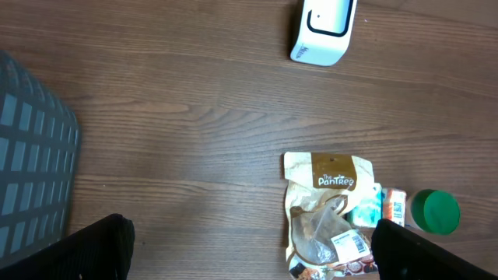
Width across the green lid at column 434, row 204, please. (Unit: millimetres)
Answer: That'd be about 74 millimetres.
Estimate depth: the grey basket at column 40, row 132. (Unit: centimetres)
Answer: The camera is 25.5 centimetres from the grey basket at column 40, row 132.
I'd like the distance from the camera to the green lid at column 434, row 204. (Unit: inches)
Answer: It's 14.9 inches away.
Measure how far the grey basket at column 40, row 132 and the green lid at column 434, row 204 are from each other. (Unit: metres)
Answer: Straight line: 0.520 metres.
